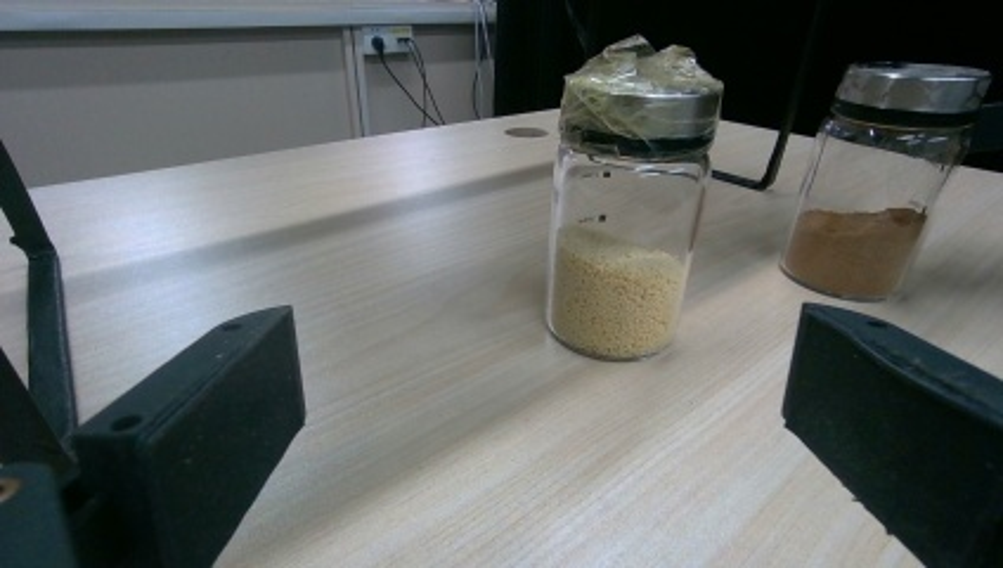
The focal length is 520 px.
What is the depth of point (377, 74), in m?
1.62
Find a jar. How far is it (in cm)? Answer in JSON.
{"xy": [893, 136], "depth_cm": 22.6}
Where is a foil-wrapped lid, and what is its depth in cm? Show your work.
Pixel: (642, 98)
Opposite edges: (565, 87), (720, 106)
Size in the image = √((720 - 565)² + (106 - 87)²) = 156 px
Physical size ≈ 5.4 cm
Distance from the camera = focal length · physical size / size in the image = 520 · 5.4 / 156 = 18.0 cm
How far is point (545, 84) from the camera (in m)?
1.59
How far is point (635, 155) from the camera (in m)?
0.17
